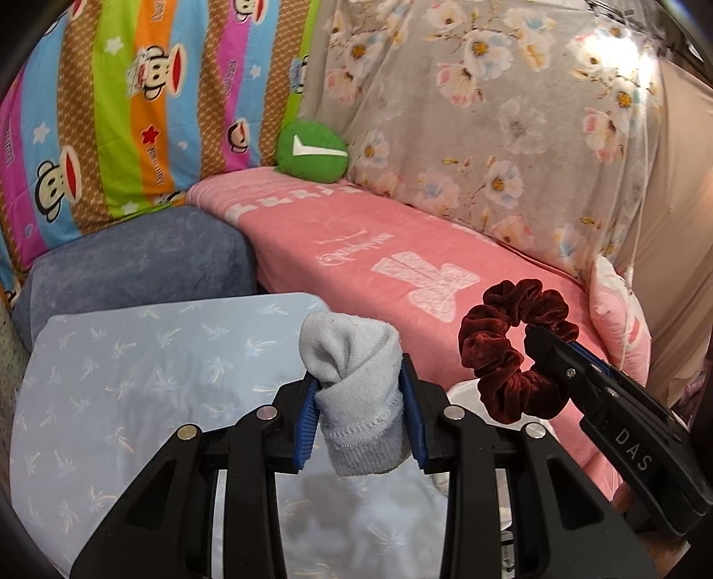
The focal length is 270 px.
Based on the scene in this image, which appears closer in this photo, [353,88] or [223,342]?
[223,342]

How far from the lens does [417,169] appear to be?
1.045 meters

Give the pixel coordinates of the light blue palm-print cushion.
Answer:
(134, 383)

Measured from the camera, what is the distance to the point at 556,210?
0.781 m

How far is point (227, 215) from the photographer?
77.0 centimetres

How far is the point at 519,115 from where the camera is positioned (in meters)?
0.704

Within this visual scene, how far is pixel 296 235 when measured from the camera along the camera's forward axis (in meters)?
0.680

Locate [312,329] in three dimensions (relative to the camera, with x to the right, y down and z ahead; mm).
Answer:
(-19, 15, 103)

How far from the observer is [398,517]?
240 mm

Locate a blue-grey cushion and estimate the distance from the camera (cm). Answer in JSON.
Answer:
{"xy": [134, 263], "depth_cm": 52.2}

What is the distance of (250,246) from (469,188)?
820 mm

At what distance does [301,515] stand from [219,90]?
1.145 m

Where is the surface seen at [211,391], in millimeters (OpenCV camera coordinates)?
(-214, 142, 328)

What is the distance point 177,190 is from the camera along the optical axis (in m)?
0.815

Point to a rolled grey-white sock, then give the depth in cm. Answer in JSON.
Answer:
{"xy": [354, 379], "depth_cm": 8.8}

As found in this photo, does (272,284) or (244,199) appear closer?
(272,284)

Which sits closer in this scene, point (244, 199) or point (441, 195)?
point (244, 199)

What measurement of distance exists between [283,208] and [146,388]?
66.5cm

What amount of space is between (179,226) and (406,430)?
2.985 ft

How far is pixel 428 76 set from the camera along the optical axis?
0.808 m
